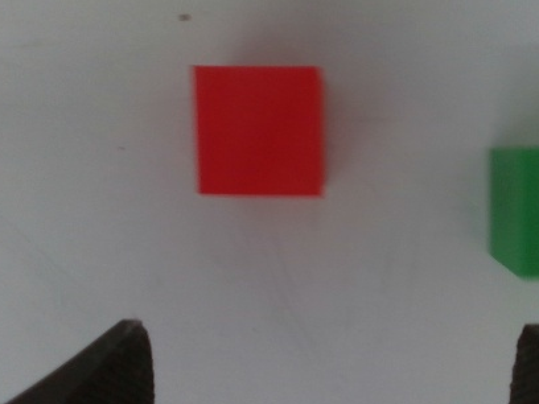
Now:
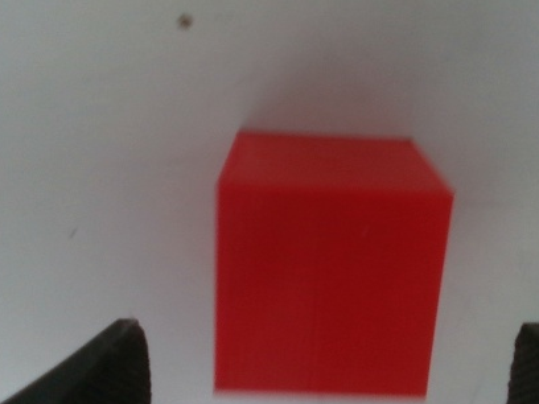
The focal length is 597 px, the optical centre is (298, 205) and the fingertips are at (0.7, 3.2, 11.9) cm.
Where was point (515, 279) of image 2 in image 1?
[404, 172]
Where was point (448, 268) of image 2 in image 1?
[359, 165]
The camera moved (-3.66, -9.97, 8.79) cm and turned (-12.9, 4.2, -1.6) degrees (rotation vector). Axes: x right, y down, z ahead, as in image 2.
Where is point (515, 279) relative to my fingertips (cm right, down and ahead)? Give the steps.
Match in image 1: (404, 172)
Lens distortion: small
Corrected for the turn = (404, 172) rotated by (12.9, -4.2, 1.6) degrees = (365, 37)
Disparity in y = 37 - 279 = -242 px
Pixels from centre = 37 - 205 = -168 px
Depth = (focal length * move down - pixels from centre * move ahead) / disparity = (597 * (-9.97) - (-168) * 8.79) / (-242) = (-5952.09 - (-1476.72)) / (-242) = -4475.37 / (-242) = 18.5 cm
Right of the camera = (x - centre x) * depth / focal length = (515 - 298) * 18.5 / 597 = 6.7 cm
Down from the camera = (y - centre y) * depth / focal length = (279 - 205) * 18.5 / 597 = 2.3 cm
Offset = (right, down, depth) - fingertips = (6.7, 2.3, 18.5) - (0.7, 3.2, 11.9) = (6.0, -0.9, 6.6) cm
Between the fingers? no
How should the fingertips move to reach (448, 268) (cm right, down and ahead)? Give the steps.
Match in image 1: (359, 165)
Lens distortion: small
Corrected for the turn = (359, 165) rotated by (12.9, -4.2, 1.6) degrees = (320, 27)
Disparity in y = 27 - 268 = -241 px
Pixels from centre = 27 - 205 = -178 px
Depth = (focal length * move down - pixels from centre * move ahead) / disparity = (597 * (-9.97) - (-178) * 8.79) / (-241) = (-5952.09 - (-1564.62)) / (-241) = -4387.47 / (-241) = 18.2 cm
Right of the camera = (x - centre x) * depth / focal length = (448 - 298) * 18.2 / 597 = 4.6 cm
Down from the camera = (y - centre y) * depth / focal length = (268 - 205) * 18.2 / 597 = 1.9 cm
Offset = (right, down, depth) - fingertips = (4.6, 1.9, 18.2) - (0.7, 3.2, 11.9) = (3.9, -1.3, 6.3) cm
Between the fingers? no
